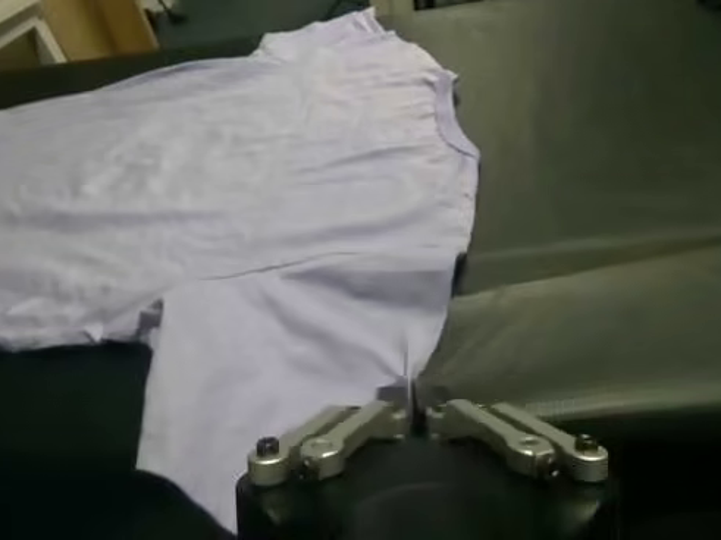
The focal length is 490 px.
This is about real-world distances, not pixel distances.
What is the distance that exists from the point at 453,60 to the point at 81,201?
1.170 feet

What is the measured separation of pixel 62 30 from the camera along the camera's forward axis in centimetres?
197.6

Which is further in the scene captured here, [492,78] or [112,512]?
[492,78]

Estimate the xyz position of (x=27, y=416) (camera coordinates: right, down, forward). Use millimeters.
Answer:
(-176, 77, 262)

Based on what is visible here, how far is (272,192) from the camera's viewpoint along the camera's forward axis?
36.0 cm

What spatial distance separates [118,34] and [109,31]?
0.053m

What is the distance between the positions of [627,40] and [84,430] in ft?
1.766

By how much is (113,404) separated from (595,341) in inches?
9.75

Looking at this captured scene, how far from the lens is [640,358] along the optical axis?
21.9 centimetres

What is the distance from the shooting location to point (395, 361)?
0.260 metres

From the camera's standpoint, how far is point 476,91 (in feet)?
1.401

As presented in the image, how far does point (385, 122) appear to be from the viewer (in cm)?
40.7

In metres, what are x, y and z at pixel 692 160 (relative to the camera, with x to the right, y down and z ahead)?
(0.223, -0.074, 0.312)

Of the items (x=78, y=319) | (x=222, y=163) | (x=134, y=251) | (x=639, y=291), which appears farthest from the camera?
(x=222, y=163)

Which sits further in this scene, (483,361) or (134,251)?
(134,251)

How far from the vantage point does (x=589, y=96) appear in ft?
1.281

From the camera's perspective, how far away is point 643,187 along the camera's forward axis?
0.992ft

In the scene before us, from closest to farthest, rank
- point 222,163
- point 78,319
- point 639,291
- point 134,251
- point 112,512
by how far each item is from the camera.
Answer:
point 112,512 < point 639,291 < point 78,319 < point 134,251 < point 222,163

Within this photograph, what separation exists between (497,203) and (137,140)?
1.083ft

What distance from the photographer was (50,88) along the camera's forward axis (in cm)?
59.3

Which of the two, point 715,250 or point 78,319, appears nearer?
point 715,250

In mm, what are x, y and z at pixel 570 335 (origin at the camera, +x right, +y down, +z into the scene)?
(105, 33, 235)

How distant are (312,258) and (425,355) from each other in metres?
0.093
